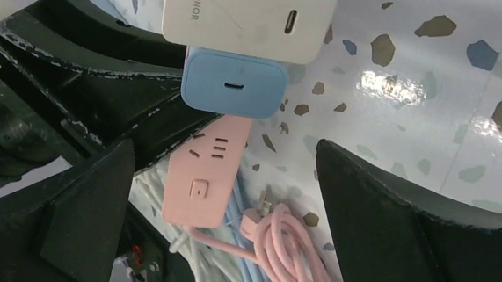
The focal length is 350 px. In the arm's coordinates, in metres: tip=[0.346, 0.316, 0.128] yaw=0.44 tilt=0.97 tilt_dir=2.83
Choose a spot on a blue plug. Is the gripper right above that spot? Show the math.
Blue plug: pixel (234, 79)
Where the gripper would land: (355, 101)
Gap right in the image ≈ 0.006 m, after correcting for the viewing angle (in raw pixels, the point is left of the landing spot)
Gap up in the image ≈ 0.031 m
Image right, in the arm's axes = (cos(yaw), sin(yaw)) = (cos(0.44), sin(0.44)) = (0.905, 0.426)
Image up, in the arm's axes = (-sin(yaw), cos(yaw)) = (-0.426, 0.905)
Move = gap right · image right + gap up · image up = 0.006 · (0.905, 0.426) + 0.031 · (-0.426, 0.905) = (-0.008, 0.031) m
New position = tip + move = (0.346, 0.316) + (-0.008, 0.031) = (0.338, 0.347) m
Distance to move = √((-0.008)² + 0.031²) = 0.032 m
Lined up (within 0.02 m)? 0.032 ≥ 0.02, so no
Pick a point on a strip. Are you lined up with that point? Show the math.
Strip: pixel (207, 168)
Where the gripper would land: (355, 101)
Gap right in the image ≈ -0.049 m
Gap up in the image ≈ -0.036 m
Image right, in the arm's axes = (cos(yaw), sin(yaw)) = (cos(0.44), sin(0.44)) = (0.905, 0.426)
Image up, in the arm's axes = (-sin(yaw), cos(yaw)) = (-0.426, 0.905)
Move = gap right · image right + gap up · image up = -0.049 · (0.905, 0.426) + (-0.036) · (-0.426, 0.905) = (-0.029, -0.053) m
New position = tip + move = (0.346, 0.316) + (-0.029, -0.053) = (0.317, 0.263) m
Distance to move = √((-0.029)² + (-0.053)²) = 0.060 m
Lined up (within 0.02 m)? 0.060 ≥ 0.02, so no
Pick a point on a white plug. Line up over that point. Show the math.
White plug: pixel (243, 0)
Where the gripper would land: (355, 101)
Gap right in the image ≈ 0.020 m, after correcting for the viewing angle (in raw pixels, the point is left of the landing spot)
Gap up in the image ≈ 0.061 m
Image right, in the arm's axes = (cos(yaw), sin(yaw)) = (cos(0.44), sin(0.44)) = (0.905, 0.426)
Image up, in the arm's axes = (-sin(yaw), cos(yaw)) = (-0.426, 0.905)
Move = gap right · image right + gap up · image up = 0.020 · (0.905, 0.426) + 0.061 · (-0.426, 0.905) = (-0.008, 0.064) m
New position = tip + move = (0.346, 0.316) + (-0.008, 0.064) = (0.338, 0.380) m
Distance to move = √((-0.008)² + 0.064²) = 0.064 m
Lined up already (within 0.02 m)? 0.064 ≥ 0.02, so no
